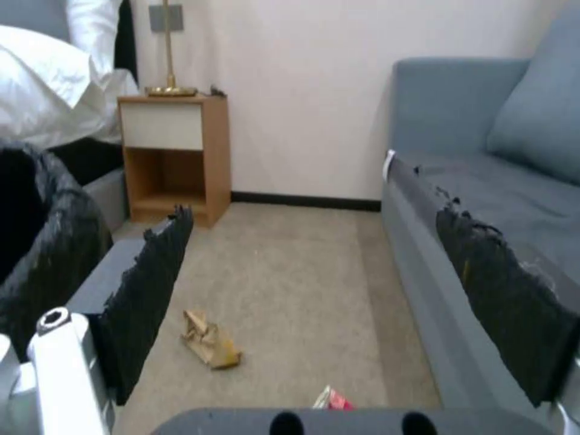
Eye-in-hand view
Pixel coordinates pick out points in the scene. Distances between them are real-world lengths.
[INFO] dist the spot at (544,174) to the spot at (121,38): 1.82 m
[INFO] the spot at (121,38) observed depth: 1.48 m
[INFO] distance between the spot at (425,97) and the spot at (150,41): 1.38 m
